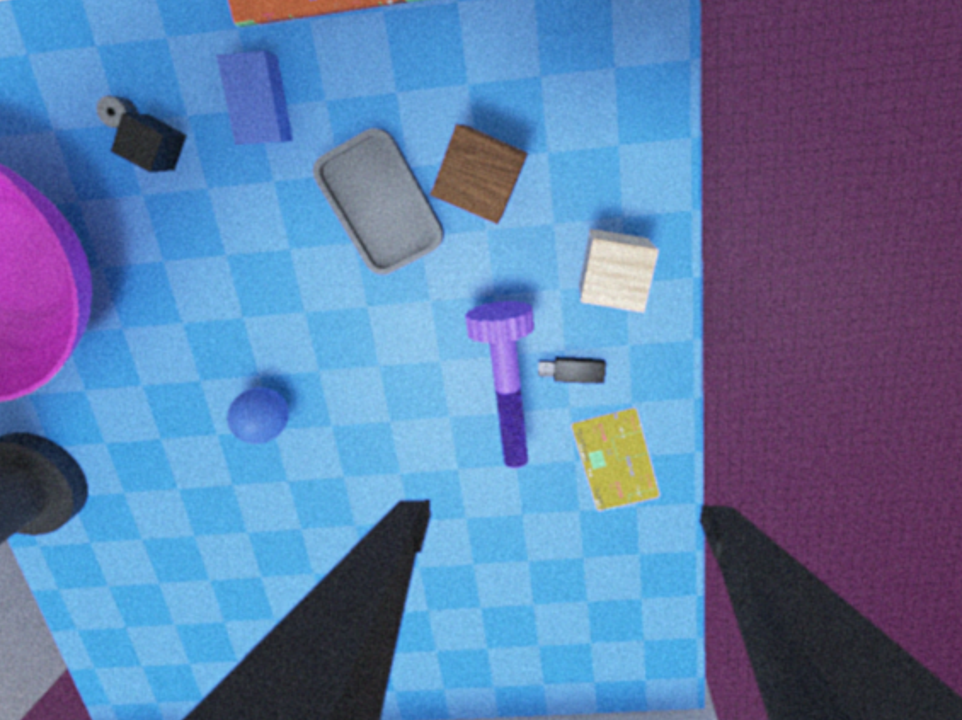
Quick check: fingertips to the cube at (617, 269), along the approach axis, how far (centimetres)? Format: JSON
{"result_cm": 23.6}
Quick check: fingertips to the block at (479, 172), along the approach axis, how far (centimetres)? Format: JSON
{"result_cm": 23.5}
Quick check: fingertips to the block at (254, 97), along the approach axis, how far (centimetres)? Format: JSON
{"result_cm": 26.7}
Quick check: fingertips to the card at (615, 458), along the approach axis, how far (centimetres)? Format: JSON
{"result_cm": 27.7}
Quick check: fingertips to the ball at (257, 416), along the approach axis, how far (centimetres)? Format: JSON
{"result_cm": 24.6}
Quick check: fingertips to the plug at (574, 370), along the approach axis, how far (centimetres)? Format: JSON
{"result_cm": 27.0}
